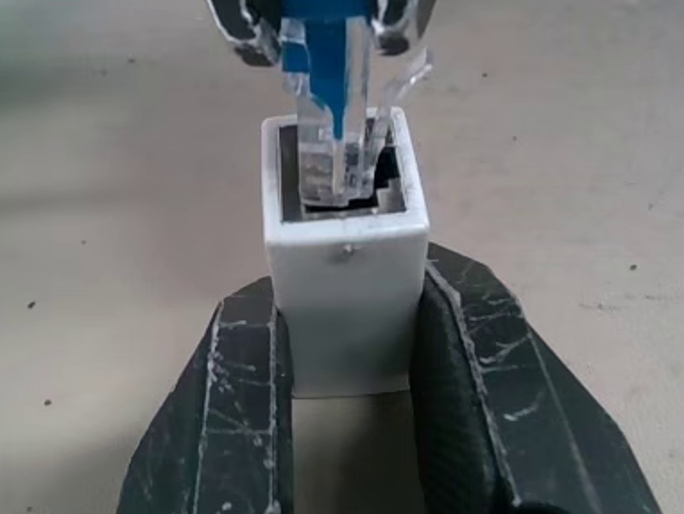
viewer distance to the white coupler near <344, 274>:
8 cm
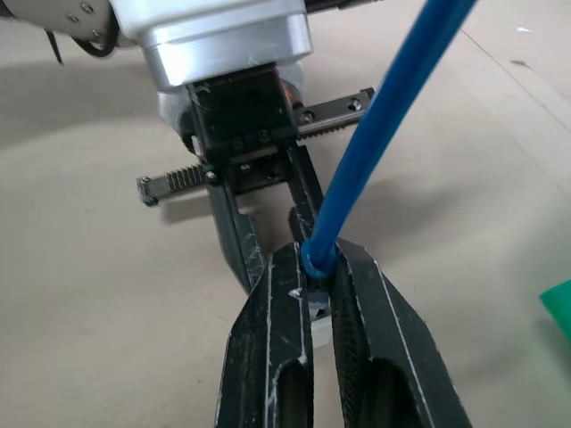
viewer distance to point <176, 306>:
15 cm
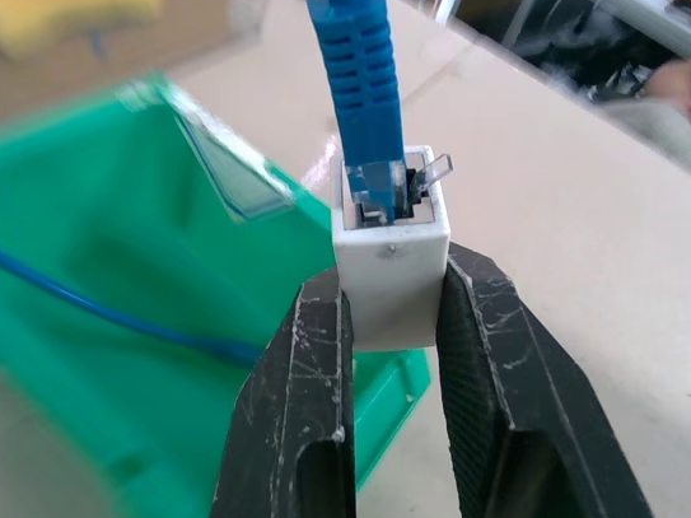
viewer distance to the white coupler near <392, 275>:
8 cm
